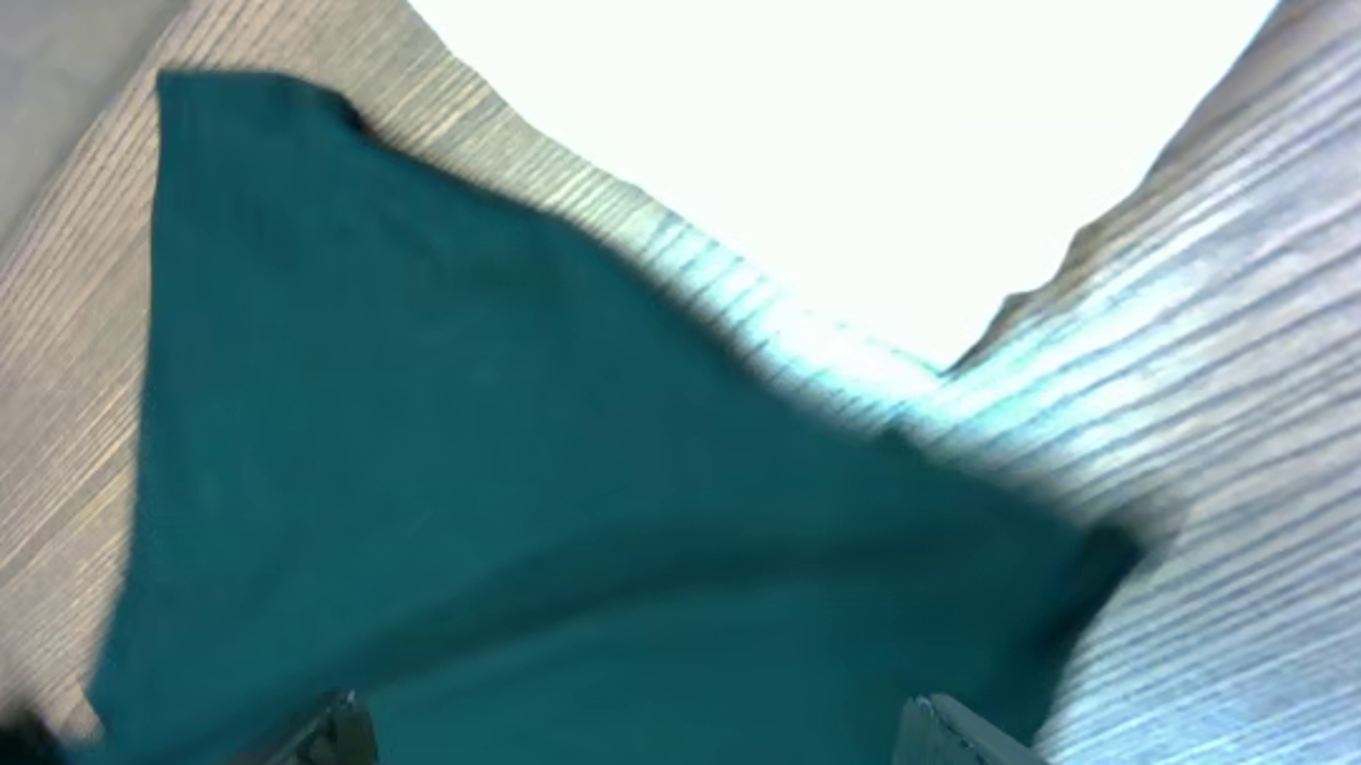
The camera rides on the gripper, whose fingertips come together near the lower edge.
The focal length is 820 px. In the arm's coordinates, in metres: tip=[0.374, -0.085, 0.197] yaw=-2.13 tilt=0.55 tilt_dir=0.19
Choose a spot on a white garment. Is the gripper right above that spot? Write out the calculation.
White garment: pixel (894, 134)
Where the gripper would land: (862, 522)
Gap right in the image ≈ 0.015 m
Gap up in the image ≈ 0.111 m
Image right, in the arm's axes = (cos(yaw), sin(yaw)) = (cos(-2.13), sin(-2.13)) = (-0.531, -0.848)
Image up, in the arm's axes = (-sin(yaw), cos(yaw)) = (0.848, -0.531)
Move = gap right × image right + gap up × image up = 0.015 × (-0.531, -0.848) + 0.111 × (0.848, -0.531) = (0.086, -0.072) m
Goal = tip + move = (0.374, -0.085) + (0.086, -0.072) = (0.460, -0.157) m
Distance to move = √(0.086² + (-0.072)²) = 0.112 m
Lined up (within 0.02 m)? 0.112 ≥ 0.02, so no
